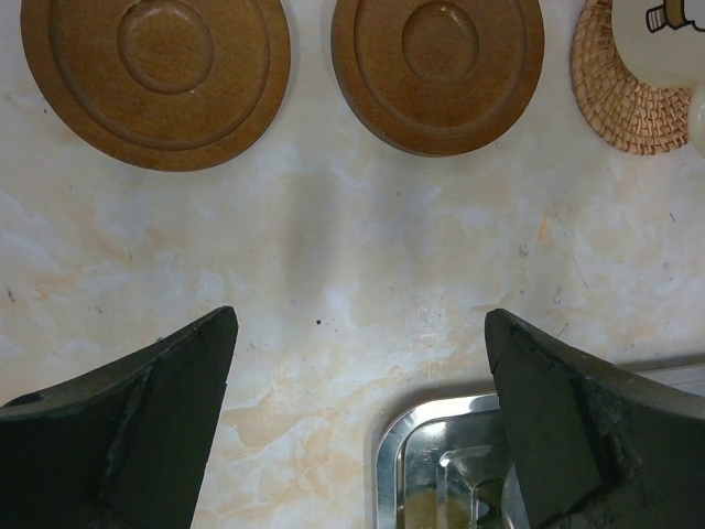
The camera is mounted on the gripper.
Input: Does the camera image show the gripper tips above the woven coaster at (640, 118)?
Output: no
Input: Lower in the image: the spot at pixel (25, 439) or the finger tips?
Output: the spot at pixel (25, 439)
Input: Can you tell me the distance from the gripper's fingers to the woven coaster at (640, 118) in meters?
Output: 0.216
